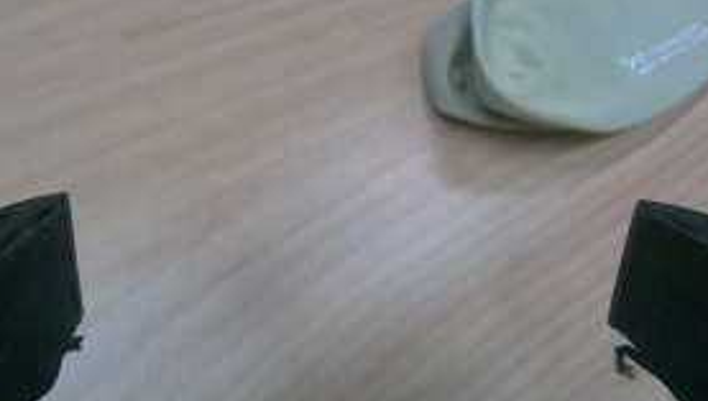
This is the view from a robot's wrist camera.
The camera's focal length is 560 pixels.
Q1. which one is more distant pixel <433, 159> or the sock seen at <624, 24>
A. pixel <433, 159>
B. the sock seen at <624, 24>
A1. B. the sock seen at <624, 24>

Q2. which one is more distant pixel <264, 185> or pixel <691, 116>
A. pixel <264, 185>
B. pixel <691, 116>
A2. B. pixel <691, 116>

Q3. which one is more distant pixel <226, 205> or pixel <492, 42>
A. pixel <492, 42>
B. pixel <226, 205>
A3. A. pixel <492, 42>

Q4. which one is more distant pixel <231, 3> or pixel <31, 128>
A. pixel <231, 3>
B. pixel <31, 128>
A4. A. pixel <231, 3>

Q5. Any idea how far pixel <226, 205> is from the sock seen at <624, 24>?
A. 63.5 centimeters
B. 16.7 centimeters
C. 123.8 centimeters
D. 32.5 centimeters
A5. B. 16.7 centimeters

